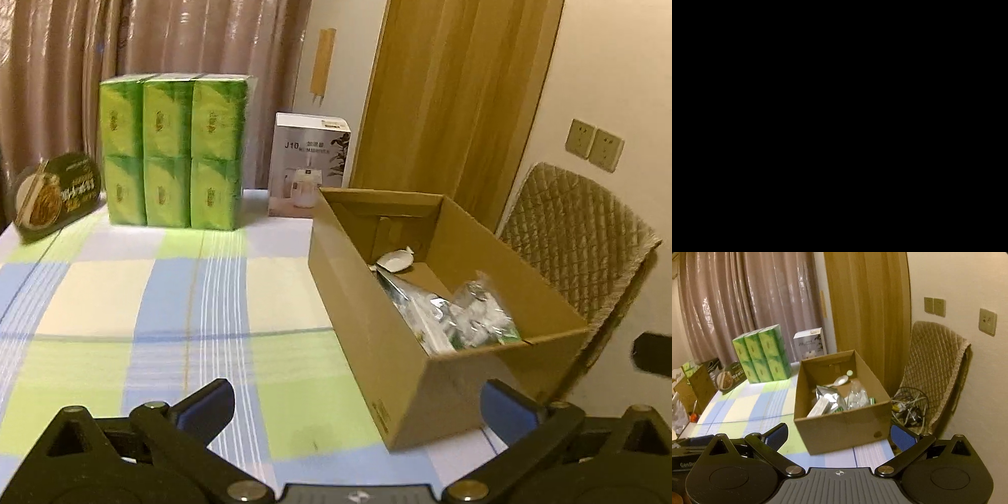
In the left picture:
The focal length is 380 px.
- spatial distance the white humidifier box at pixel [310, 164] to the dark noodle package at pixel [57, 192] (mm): 476
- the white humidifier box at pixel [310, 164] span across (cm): 13
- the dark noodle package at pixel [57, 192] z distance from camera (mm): 494
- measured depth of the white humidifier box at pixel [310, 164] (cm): 65
